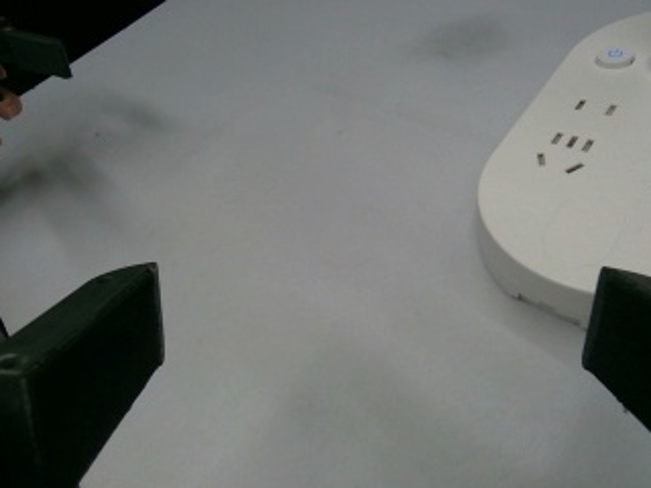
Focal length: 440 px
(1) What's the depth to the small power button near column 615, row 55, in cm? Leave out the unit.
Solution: 20.8
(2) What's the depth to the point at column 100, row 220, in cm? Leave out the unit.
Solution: 31.1
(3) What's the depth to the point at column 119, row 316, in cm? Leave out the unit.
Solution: 7.2
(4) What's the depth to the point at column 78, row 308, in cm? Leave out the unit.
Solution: 7.0
